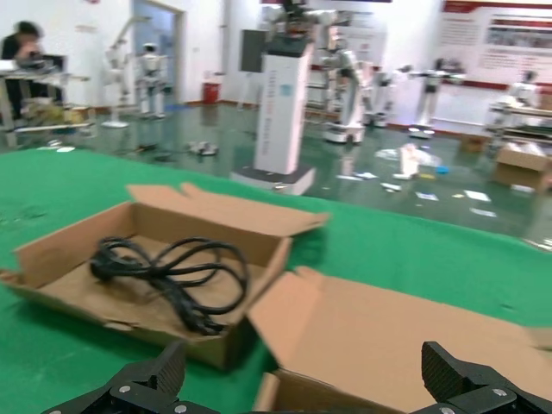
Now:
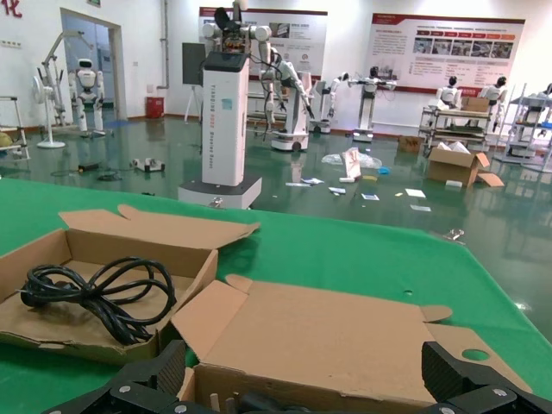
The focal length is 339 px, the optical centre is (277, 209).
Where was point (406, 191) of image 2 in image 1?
[467, 193]
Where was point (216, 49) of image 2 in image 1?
[278, 34]
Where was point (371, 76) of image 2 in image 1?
[435, 68]
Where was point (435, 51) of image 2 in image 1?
[511, 42]
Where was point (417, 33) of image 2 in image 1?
[493, 22]
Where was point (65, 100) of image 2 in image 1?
[130, 83]
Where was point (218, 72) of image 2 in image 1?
[279, 57]
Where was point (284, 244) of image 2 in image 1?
[354, 238]
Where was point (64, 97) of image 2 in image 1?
[129, 80]
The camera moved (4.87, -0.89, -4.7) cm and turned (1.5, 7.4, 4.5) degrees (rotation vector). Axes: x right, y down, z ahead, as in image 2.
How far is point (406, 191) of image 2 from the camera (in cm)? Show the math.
Match in image 1: (467, 193)
Lens distortion: small
Corrected for the turn = (467, 193) rotated by (-1.5, -7.4, -4.5) degrees = (412, 190)
Shift in x = 412 - 406 = 6 px, too small to triangulate
Estimated depth ≈ 382.7 cm
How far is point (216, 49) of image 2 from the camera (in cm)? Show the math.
Match in image 1: (278, 34)
Lens distortion: small
Corrected for the turn = (278, 34) rotated by (-1.5, -7.4, -4.5) degrees = (221, 45)
Shift in x = 221 - 216 = 5 px, too small to triangulate
Estimated depth ≈ 251.6 cm
